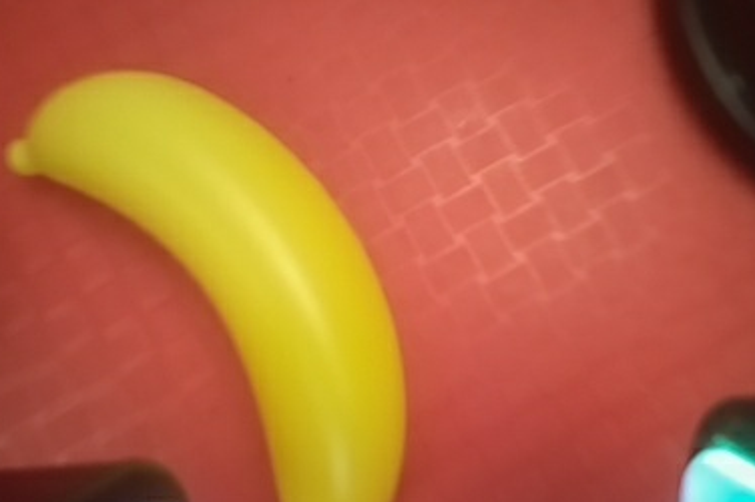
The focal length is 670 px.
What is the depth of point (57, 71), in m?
0.119
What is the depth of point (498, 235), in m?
0.122
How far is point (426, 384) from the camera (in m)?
0.117
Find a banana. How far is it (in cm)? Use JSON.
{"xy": [143, 143], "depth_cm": 10.0}
